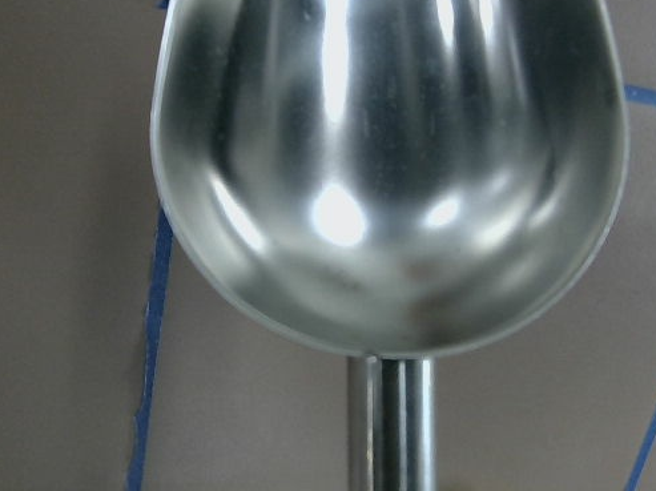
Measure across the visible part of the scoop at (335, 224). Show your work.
Real size ≈ 9.5 cm
Edge pixels: (172, 224), (610, 224)
Size in the image = 610 − 172 = 438 px
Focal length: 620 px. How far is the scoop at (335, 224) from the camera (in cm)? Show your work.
Depth = focal length × real size / size in the image = 620 × 9.5 / 438 = 13.4 cm
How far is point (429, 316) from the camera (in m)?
0.12
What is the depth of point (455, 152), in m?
0.14
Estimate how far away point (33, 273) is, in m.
0.35
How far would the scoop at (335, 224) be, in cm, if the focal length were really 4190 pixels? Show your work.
Depth = focal length × real size / size in the image = 4190 × 9.5 / 438 = 90.9 cm
